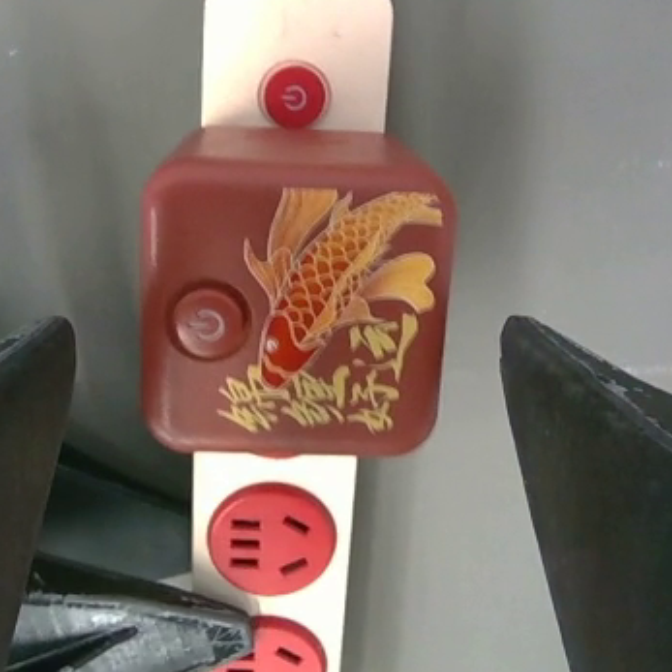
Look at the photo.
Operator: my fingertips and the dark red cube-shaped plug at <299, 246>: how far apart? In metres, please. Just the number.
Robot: 0.023
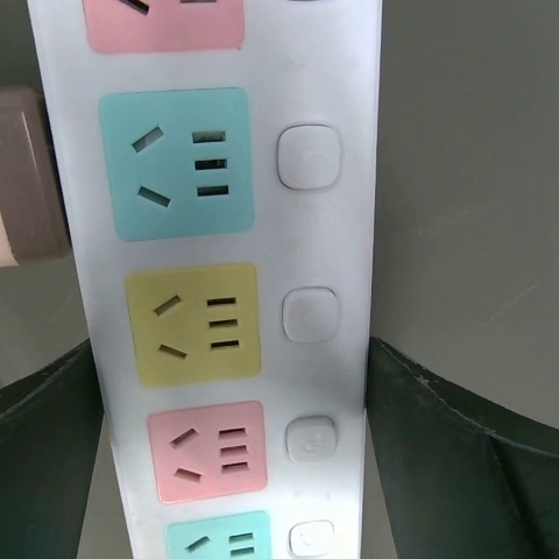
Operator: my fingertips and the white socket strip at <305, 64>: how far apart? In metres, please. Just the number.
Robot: 0.085
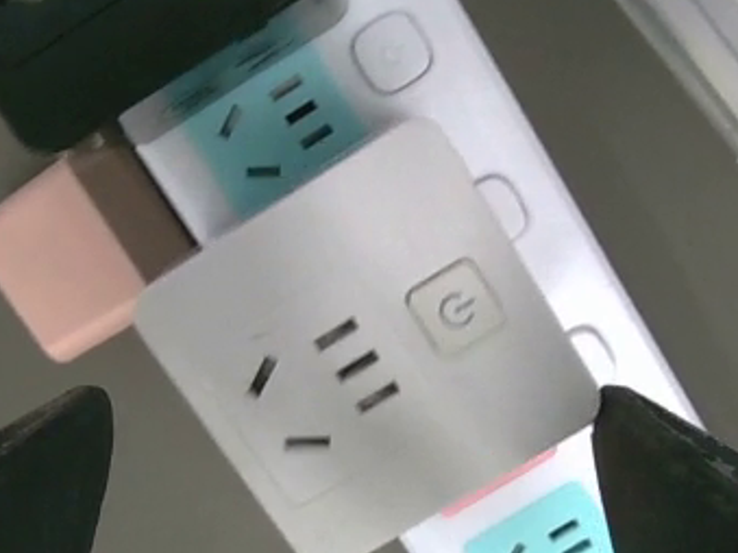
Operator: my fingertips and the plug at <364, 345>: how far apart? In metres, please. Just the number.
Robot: 0.015
